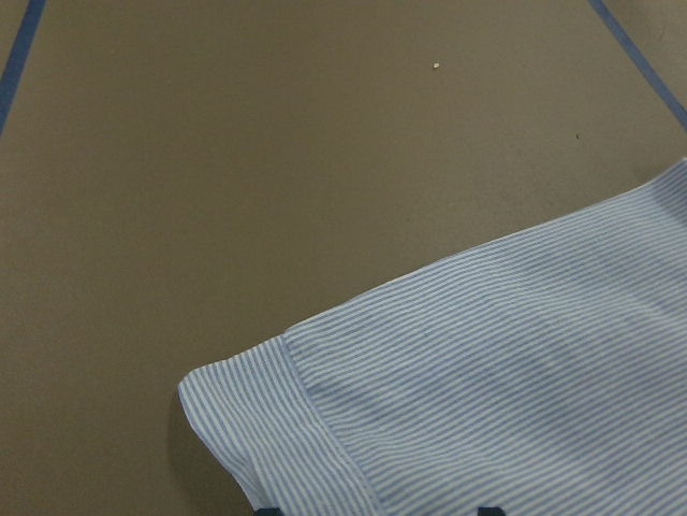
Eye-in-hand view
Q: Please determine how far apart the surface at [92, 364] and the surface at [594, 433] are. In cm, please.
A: about 19.7cm
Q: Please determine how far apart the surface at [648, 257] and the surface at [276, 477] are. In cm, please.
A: about 20.5cm
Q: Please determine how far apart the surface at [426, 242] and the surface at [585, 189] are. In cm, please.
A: about 10.0cm
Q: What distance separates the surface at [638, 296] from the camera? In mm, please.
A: about 235mm
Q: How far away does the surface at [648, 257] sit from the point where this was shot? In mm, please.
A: about 246mm
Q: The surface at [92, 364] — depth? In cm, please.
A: about 19.4cm
